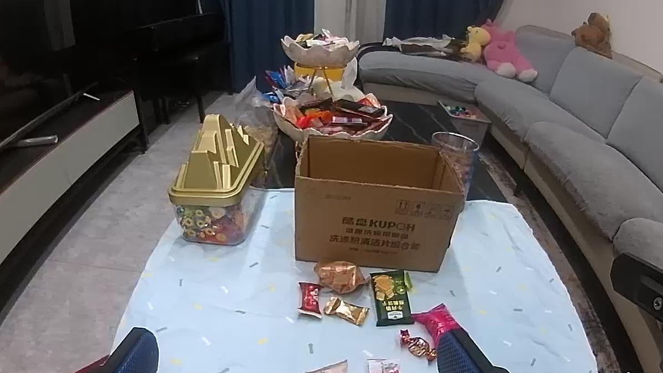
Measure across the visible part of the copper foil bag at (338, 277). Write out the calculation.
True size: about 6.5 cm
Edges: (318, 279), (364, 275)
Size in the image = sqrt((364 - 318)^2 + (279 - 275)^2) = 46 px
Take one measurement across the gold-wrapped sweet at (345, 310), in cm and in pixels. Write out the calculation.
True size: about 5.9 cm
Edges: (325, 303), (365, 318)
Size in the image = sqrt((365 - 325)^2 + (318 - 303)^2) = 43 px
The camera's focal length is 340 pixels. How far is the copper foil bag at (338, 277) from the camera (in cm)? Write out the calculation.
Depth = focal length * true size / size in the image = 340 * 6.5 / 46 = 48.0 cm
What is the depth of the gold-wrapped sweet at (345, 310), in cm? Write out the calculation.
Depth = focal length * true size / size in the image = 340 * 5.9 / 43 = 46.7 cm
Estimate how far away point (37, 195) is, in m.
1.026
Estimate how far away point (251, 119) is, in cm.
75.6
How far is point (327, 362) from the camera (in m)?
0.400
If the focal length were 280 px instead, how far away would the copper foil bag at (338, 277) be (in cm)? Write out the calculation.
Depth = focal length * true size / size in the image = 280 * 6.5 / 46 = 39.6 cm
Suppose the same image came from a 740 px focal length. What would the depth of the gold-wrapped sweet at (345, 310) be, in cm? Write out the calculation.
Depth = focal length * true size / size in the image = 740 * 5.9 / 43 = 101.5 cm
